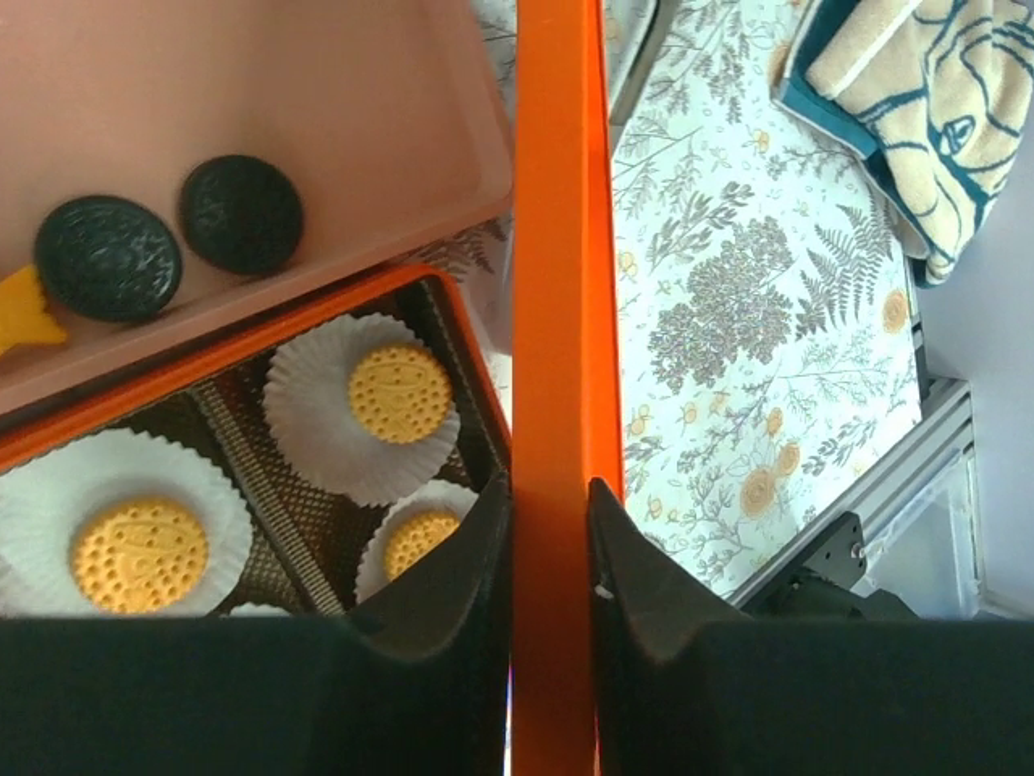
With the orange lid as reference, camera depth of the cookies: farther.
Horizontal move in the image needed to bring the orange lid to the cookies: left.
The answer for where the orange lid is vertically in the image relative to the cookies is up.
